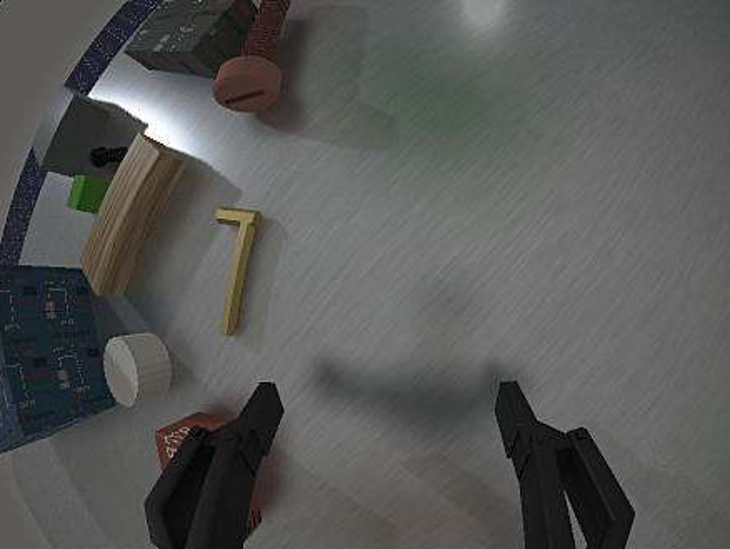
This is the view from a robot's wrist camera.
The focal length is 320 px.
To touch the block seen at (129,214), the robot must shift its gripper 6 inches left, 3 inches up and 2 inches forward.
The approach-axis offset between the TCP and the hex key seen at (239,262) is 2 inches.
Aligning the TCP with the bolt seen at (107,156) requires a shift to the left.
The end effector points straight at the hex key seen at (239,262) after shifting 3 inches left and 2 inches up.
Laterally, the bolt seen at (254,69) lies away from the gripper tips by 3 inches left.
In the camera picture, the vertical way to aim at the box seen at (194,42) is up.
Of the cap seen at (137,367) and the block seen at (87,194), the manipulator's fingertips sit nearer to the cap.
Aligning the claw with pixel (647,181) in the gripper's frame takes 5 inches right and 4 inches up.
